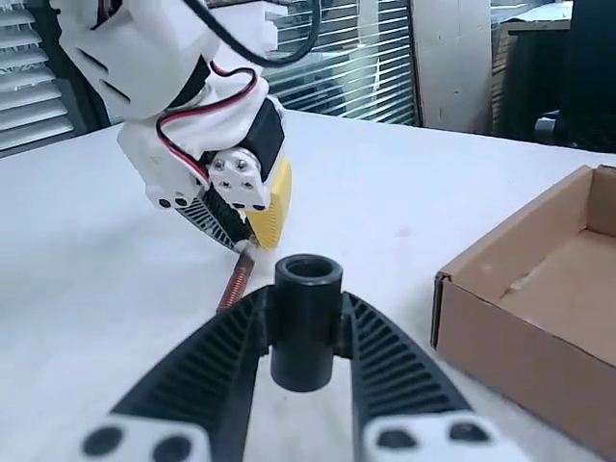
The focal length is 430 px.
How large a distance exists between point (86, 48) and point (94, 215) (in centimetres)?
22.0

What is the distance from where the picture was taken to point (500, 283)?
0.731 feet

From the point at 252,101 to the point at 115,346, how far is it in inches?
5.48

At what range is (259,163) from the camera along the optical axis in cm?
18.8

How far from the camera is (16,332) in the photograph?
23.3 cm

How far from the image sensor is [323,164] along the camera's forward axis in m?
0.41

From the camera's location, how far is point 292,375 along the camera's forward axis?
0.13 meters

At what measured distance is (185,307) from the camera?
0.792 feet

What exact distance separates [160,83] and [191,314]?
123mm

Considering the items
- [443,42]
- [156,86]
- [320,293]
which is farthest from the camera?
[443,42]

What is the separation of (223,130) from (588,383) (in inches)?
6.37

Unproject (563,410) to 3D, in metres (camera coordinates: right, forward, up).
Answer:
(0.088, 0.155, -0.064)

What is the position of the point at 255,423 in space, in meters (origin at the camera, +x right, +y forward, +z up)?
(-0.024, 0.174, -0.077)

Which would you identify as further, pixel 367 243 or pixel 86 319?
pixel 367 243

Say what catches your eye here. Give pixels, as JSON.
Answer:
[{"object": "upright black sleeve", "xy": [308, 274]}]

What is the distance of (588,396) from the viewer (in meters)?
0.14

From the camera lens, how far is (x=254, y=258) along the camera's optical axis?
26.9cm

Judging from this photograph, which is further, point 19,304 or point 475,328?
point 19,304
